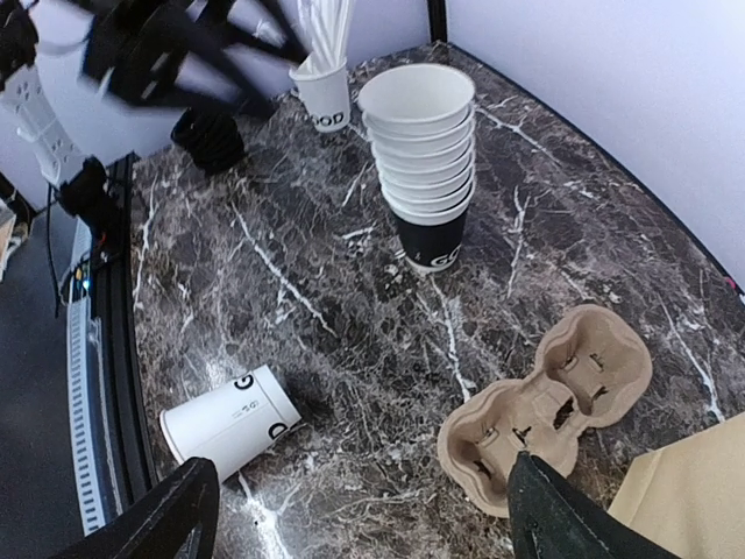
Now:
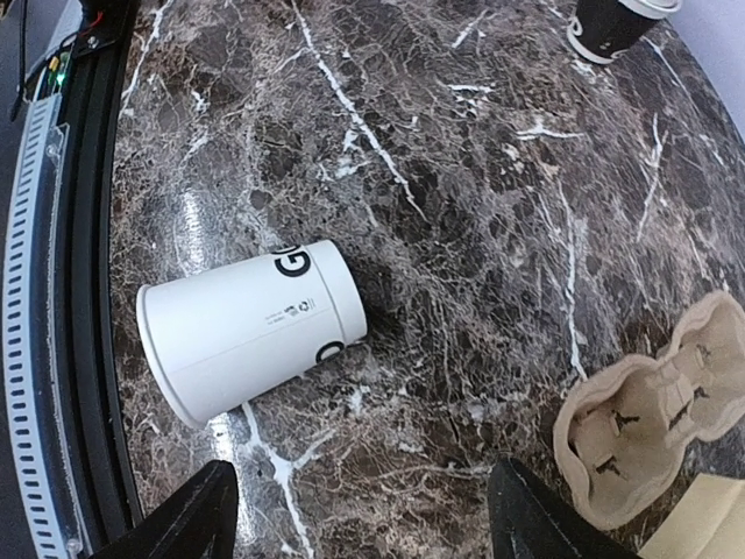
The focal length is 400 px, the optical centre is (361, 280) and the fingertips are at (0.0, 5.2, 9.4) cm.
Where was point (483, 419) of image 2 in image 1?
[402, 458]
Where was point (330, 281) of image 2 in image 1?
[265, 387]
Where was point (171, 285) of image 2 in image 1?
[179, 408]
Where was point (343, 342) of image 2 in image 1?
[285, 423]
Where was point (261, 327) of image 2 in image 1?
[230, 420]
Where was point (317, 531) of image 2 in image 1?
out of view
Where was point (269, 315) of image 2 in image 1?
[233, 413]
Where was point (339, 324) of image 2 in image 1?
[276, 412]
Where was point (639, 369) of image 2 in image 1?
[507, 390]
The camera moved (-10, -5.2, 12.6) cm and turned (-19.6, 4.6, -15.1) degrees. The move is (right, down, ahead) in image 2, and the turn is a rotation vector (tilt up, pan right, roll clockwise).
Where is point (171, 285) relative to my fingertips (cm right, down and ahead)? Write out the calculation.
Same point in image 1: (179, 408)
Lens distortion: too large to triangulate
Depth by eye ~ 19.5 cm
Right of the camera ~ -10.0 cm
Down from the camera ~ 0.3 cm
From the fingertips = (right, down, depth) - fingertips = (-10.0, 0.3, 19.5) - (0.0, 5.2, 9.4) = (-10.0, -4.9, 10.1) cm
Between the fingers? no
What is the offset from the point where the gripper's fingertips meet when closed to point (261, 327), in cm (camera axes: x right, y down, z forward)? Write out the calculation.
Same point in image 1: (230, 420)
Lens distortion: too large to triangulate
Depth by eye ~ 19.1 cm
Right of the camera = (x - centre x) * depth / focal length = (261 - 361) * 19.1 / 400 = -4.8 cm
Down from the camera = (y - centre y) * depth / focal length = (327 - 280) * 19.1 / 400 = 2.2 cm
From the fingertips = (right, down, depth) - fingertips = (-4.8, 2.2, 19.1) - (0.0, 5.2, 9.4) = (-4.8, -3.0, 9.7) cm
Between the fingers? no
